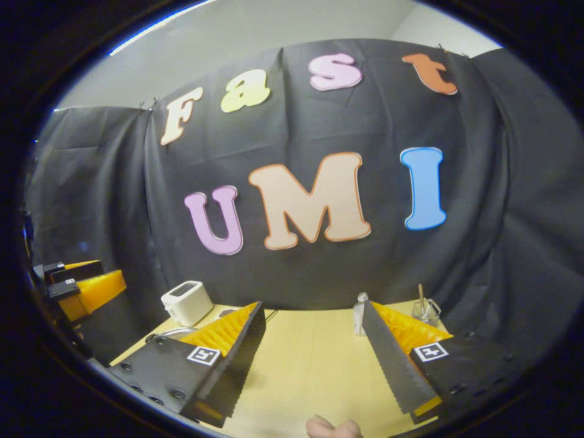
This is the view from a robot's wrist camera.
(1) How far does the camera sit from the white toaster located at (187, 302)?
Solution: approx. 26.1in
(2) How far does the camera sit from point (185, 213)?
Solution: approx. 30.5in
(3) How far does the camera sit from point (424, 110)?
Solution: approx. 18.2in
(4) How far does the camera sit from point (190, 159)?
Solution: approx. 28.2in
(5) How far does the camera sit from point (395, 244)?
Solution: approx. 23.8in
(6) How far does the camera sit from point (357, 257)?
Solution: approx. 25.5in
